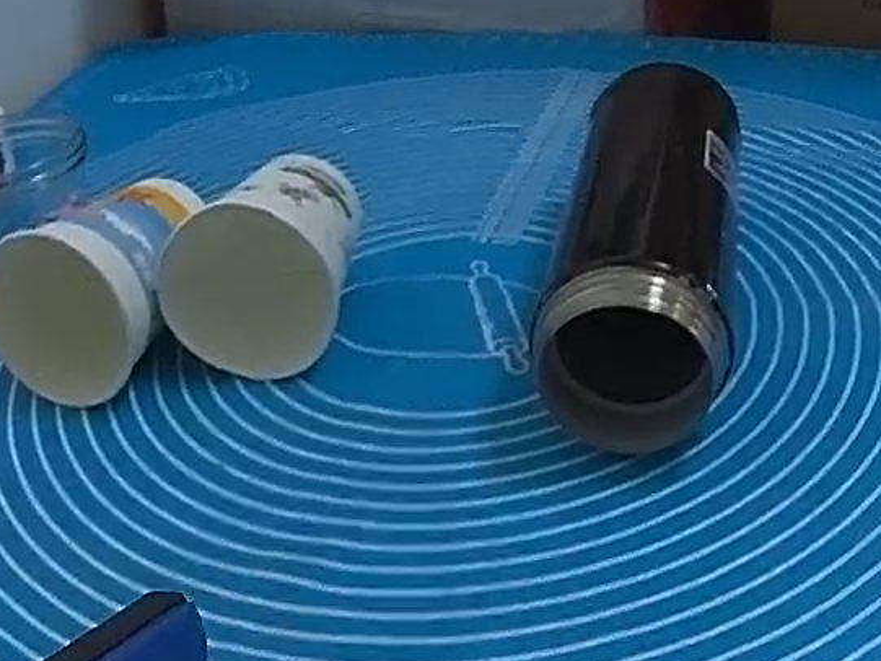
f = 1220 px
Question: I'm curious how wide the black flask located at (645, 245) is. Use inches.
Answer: 2.1 inches

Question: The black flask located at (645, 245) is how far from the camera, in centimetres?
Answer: 38.0 centimetres

